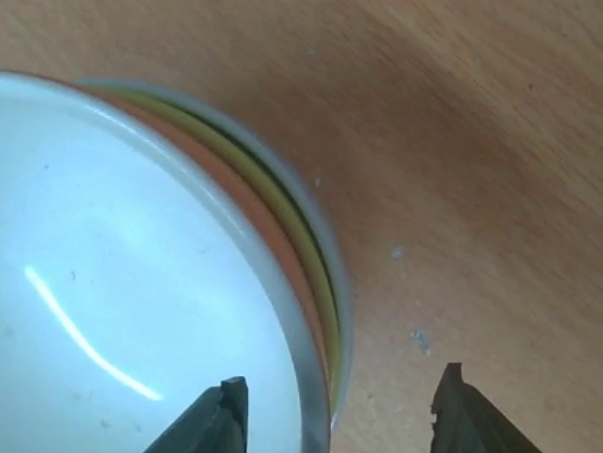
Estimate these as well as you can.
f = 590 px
- Does the point at (x=227, y=410) appear deeper in the image than the white bowl @ (x=56, y=333)? True or false?
- false
- Range to the table @ (x=537, y=76) in metres? A rough figure will do.
- around 0.17 m
- Length of the straight line joining the white bowl @ (x=56, y=333) and the table @ (x=537, y=76) in metres? A rough figure will do.
- around 0.16 m
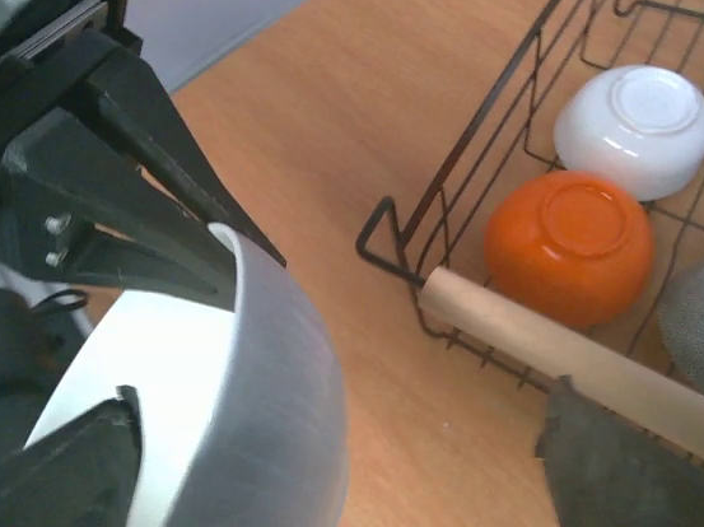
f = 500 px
- Does the white bowl @ (x=253, y=430) appear deeper in the image than the point at (x=4, y=385)? True or false?
- false
- Range to the point at (x=385, y=518) in metres? A rough figure will do.
- around 0.34 m
- Length of the straight line joining the white bowl @ (x=253, y=430) and the point at (x=457, y=343) in metres? A rough figure will do.
- around 0.31 m
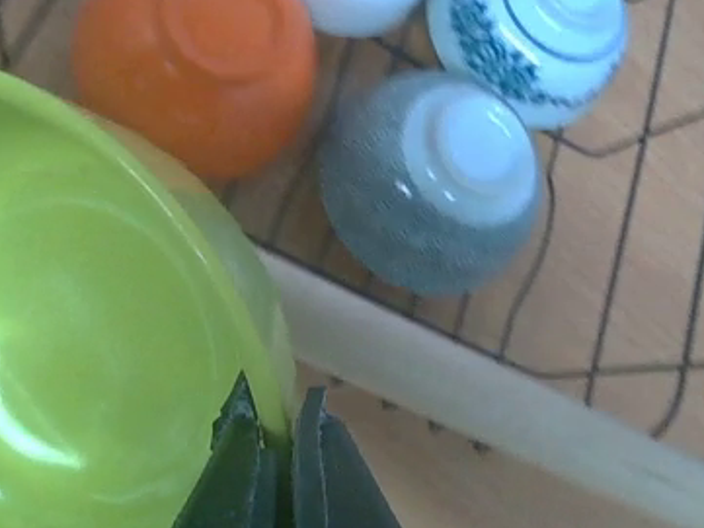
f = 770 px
- Does the blue-and-white bowl @ (x=529, y=4) appear deeper in the image than the orange bowl @ (x=197, y=53)? True or false?
- true
- Range to the grey speckled bowl @ (x=431, y=180) in metres? A rough figure will do.
- around 0.34 m
- Length of the straight line joining the blue-and-white bowl @ (x=529, y=4) and the orange bowl @ (x=197, y=53) in metres? A rough figure will do.
- around 0.18 m
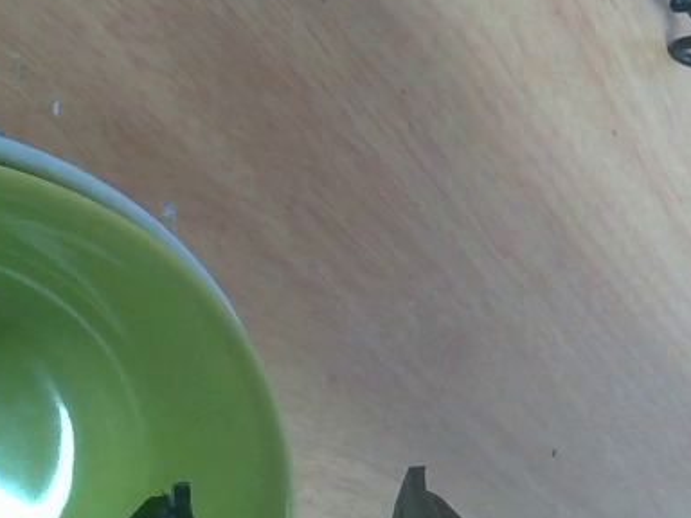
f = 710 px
- Does the point at (x=222, y=364) appear deeper in the image than the point at (x=535, y=331)? True or false?
- false
- Range to the point at (x=299, y=376) in metres? A rough figure will do.
- around 0.20 m
- Length of the straight line joining the point at (x=299, y=376) and the point at (x=222, y=364) in metres? A rough figure will do.
- around 0.08 m
